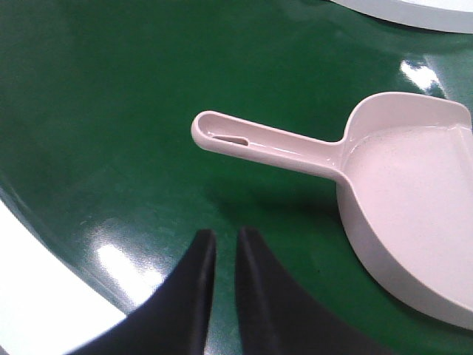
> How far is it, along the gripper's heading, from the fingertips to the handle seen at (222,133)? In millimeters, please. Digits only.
163
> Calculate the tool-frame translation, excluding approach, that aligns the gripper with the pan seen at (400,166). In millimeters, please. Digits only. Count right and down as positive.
176, 67
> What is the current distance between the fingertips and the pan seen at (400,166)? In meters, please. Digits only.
0.299
